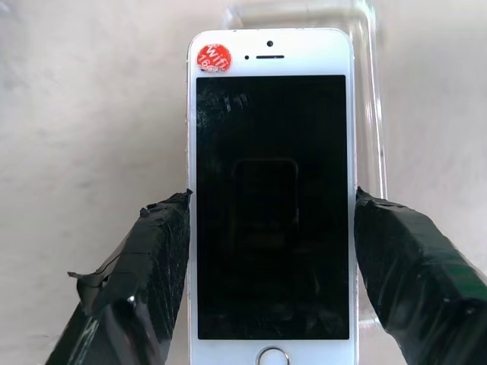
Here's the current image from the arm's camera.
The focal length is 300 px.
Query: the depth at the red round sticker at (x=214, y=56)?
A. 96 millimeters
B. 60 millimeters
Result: A.
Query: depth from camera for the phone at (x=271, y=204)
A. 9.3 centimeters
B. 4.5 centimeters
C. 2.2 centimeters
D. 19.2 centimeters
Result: A.
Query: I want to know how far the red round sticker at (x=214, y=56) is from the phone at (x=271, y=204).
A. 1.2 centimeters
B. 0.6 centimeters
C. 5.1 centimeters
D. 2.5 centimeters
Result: C.
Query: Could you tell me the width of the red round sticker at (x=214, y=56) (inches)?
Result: 0.4 inches
